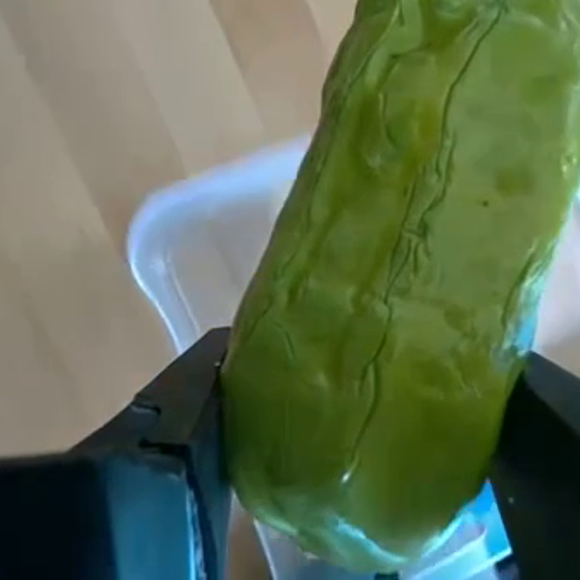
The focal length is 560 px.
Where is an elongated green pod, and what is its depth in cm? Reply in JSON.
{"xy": [420, 254], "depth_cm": 7.6}
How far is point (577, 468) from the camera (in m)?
0.07
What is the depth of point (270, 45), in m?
0.29
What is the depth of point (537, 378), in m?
0.08
